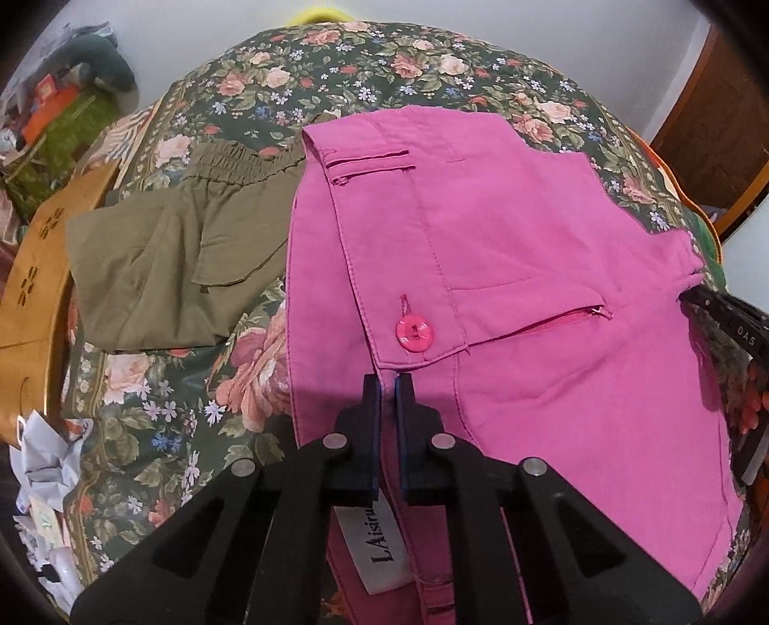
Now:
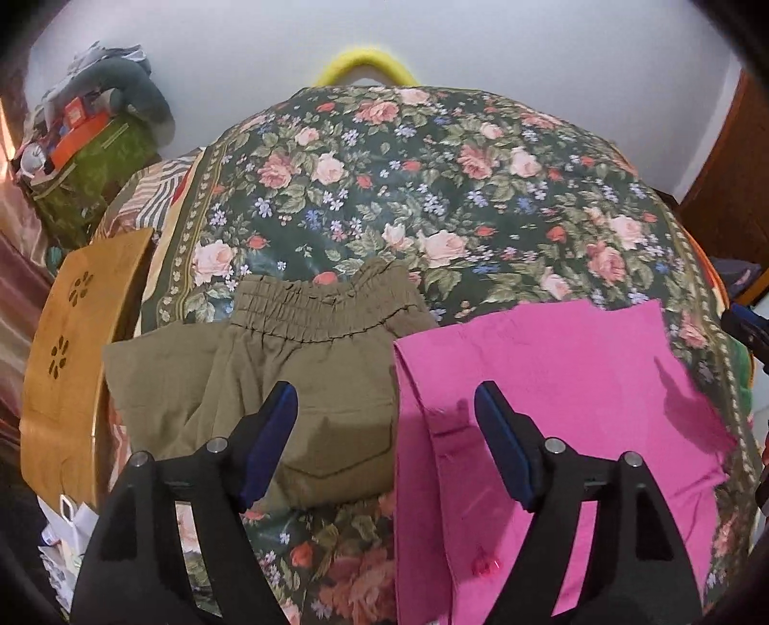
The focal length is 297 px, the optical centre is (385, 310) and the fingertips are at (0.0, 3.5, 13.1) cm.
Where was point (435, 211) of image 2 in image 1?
[368, 99]
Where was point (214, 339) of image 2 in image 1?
[165, 197]
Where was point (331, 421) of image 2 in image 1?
[258, 233]
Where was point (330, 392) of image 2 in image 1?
[260, 215]
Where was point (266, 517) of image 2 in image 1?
[190, 354]
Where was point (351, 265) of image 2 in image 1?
[292, 140]
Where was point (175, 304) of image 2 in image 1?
[136, 184]
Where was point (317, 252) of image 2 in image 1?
[263, 134]
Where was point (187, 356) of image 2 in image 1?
[139, 213]
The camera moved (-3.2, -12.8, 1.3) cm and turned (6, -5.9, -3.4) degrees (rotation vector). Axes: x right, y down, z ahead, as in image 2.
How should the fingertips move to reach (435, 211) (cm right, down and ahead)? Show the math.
In image 1: (368, 99)
Lens distortion: too large to triangulate
Estimated depth ≈ 33.8 cm
Right of the camera ≈ 6.0 cm
Down from the camera ≈ -11.9 cm
Offset = (right, down, depth) − fingertips = (6.0, -11.9, 33.8) − (0.0, 3.5, 13.1) = (6.0, -15.4, 20.7) cm
Between the fingers? no
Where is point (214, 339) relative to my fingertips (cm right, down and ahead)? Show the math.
In image 1: (165, 197)
Lens distortion: too large to triangulate
Estimated depth ≈ 24.1 cm
Right of the camera ≈ -15.9 cm
Down from the camera ≈ 2.7 cm
Offset = (right, down, depth) − fingertips = (-15.9, 2.7, 24.1) − (0.0, 3.5, 13.1) = (-15.9, -0.8, 11.0) cm
Between the fingers? no
